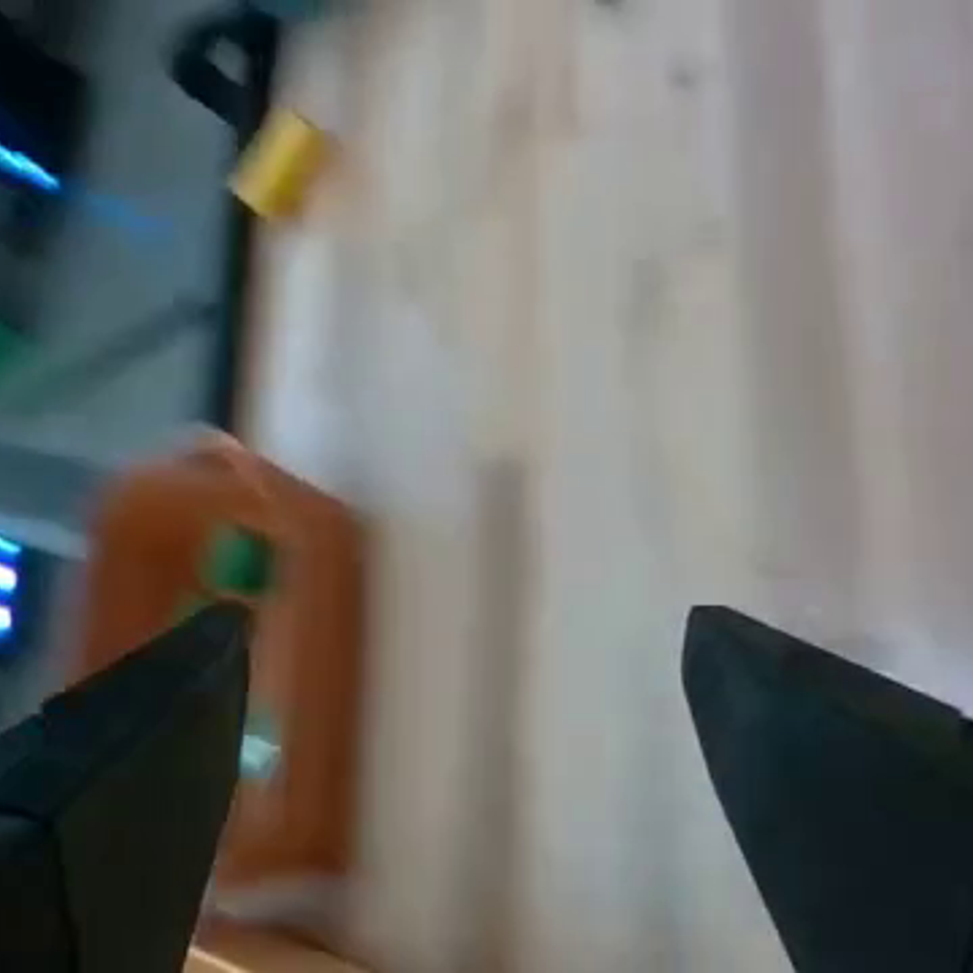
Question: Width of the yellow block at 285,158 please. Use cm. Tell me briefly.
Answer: Close to 4.2 cm.

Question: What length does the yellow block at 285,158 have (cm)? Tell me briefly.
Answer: My estimate is 6.3 cm.

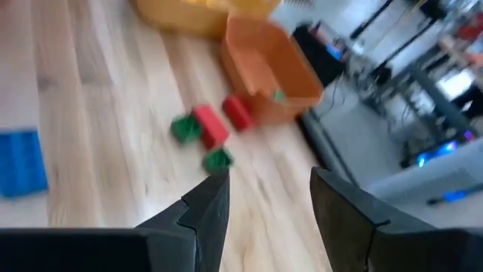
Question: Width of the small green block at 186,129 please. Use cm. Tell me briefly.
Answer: Close to 3.9 cm.

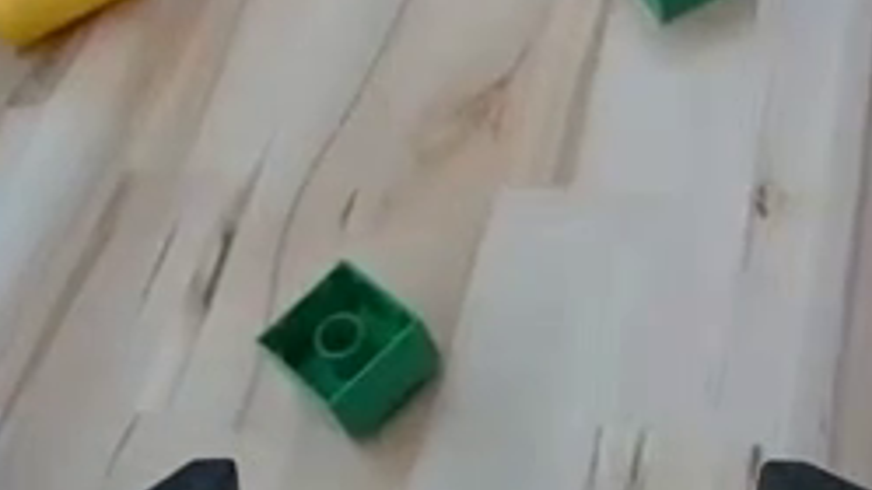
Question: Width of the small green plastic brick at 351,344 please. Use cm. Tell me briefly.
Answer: Close to 3.9 cm.

